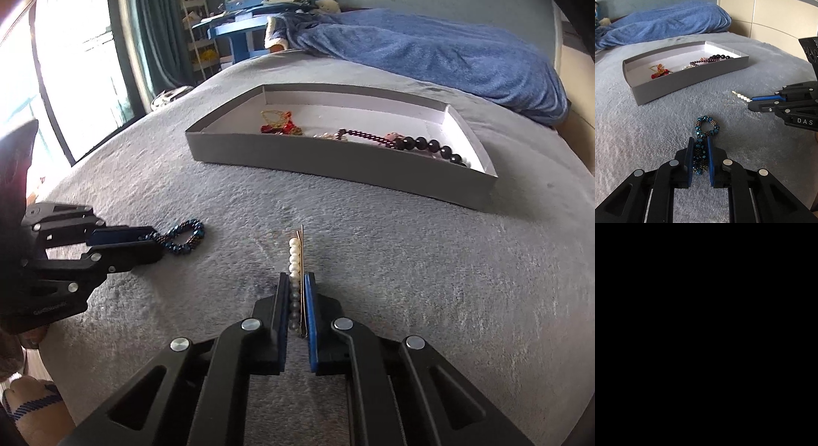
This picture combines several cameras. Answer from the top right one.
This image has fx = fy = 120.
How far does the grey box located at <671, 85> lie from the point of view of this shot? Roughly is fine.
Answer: Approximately 0.18 meters.
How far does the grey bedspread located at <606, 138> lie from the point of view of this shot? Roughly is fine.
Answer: Approximately 0.11 meters.
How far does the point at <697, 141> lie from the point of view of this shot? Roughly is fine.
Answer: Approximately 0.12 meters.
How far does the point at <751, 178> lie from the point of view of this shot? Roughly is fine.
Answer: Approximately 0.06 meters.
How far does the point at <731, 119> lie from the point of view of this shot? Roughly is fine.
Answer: Approximately 0.15 meters.
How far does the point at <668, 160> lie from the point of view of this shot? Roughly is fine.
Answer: Approximately 0.11 meters.
